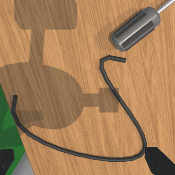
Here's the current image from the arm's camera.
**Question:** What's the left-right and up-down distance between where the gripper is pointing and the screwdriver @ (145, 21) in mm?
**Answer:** 65 right and 106 up

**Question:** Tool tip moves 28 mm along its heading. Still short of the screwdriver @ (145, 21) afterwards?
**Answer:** Yep.

